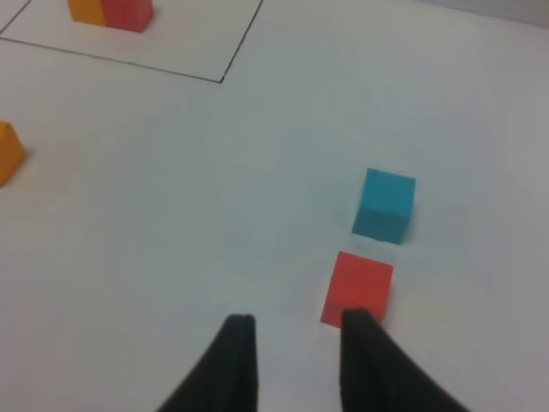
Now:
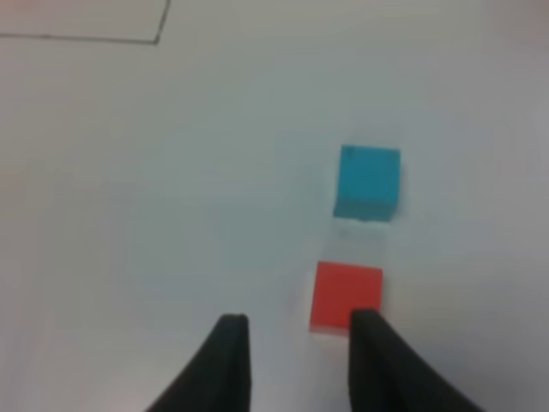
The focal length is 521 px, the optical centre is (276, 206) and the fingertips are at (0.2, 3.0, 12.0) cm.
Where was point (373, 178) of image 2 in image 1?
[391, 196]
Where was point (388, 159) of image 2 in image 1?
[405, 184]
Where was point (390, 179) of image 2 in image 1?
[406, 199]
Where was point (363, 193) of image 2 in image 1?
[381, 207]
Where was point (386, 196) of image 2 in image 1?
[402, 212]
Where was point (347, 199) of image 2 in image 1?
[367, 211]
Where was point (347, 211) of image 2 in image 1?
[365, 228]
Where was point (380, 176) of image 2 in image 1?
[397, 196]
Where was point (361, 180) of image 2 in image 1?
[381, 196]
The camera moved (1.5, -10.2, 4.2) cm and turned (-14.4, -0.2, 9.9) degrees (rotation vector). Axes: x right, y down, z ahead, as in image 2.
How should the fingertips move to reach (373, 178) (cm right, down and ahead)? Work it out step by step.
Match in image 1: (391, 196)
Lens distortion: small
With the camera's turn undone = (391, 196) rotated by (14.4, 0.2, -9.9) degrees = (383, 41)
Shift in y = 41 − 178 = -137 px
Pixels from centre = 41 − 206 = -165 px
Depth = (focal length × move down − pixels from centre × move ahead) / shift = (521 × (-10.2) − (-165) × 4.2) / (-137) = (-5314.2 − (-693)) / (-137) = -4621.2 / (-137) = 33.7 cm
Right of the camera = (x − centre x) × depth / focal length = (373 − 276) × 33.7 / 521 = 6.3 cm
Down from the camera = (y − centre y) × depth / focal length = (178 − 206) × 33.7 / 521 = -1.8 cm
Offset = (right, down, depth) − fingertips = (6.3, -1.8, 33.7) − (0.2, 3.0, 12.0) = (6.1, -4.8, 21.7) cm
Would closing now pinch that exact spot? no
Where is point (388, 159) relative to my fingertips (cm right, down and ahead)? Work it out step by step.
Match in image 1: (405, 184)
Lens distortion: small
With the camera's turn undone = (405, 184) rotated by (14.4, 0.2, -9.9) degrees = (396, 25)
Shift in y = 25 − 159 = -134 px
Pixels from centre = 25 − 206 = -181 px
Depth = (focal length × move down − pixels from centre × move ahead) / shift = (521 × (-10.2) − (-181) × 4.2) / (-134) = (-5314.2 − (-760.2)) / (-134) = -4554 / (-134) = 34.0 cm
Right of the camera = (x − centre x) × depth / focal length = (388 − 276) × 34.0 / 521 = 7.3 cm
Down from the camera = (y − centre y) × depth / focal length = (159 − 206) × 34.0 / 521 = -3.1 cm
Offset = (right, down, depth) − fingertips = (7.3, -3.1, 34.0) − (0.2, 3.0, 12.0) = (7.1, -6.1, 22.0) cm
Would closing now pinch that exact spot? no
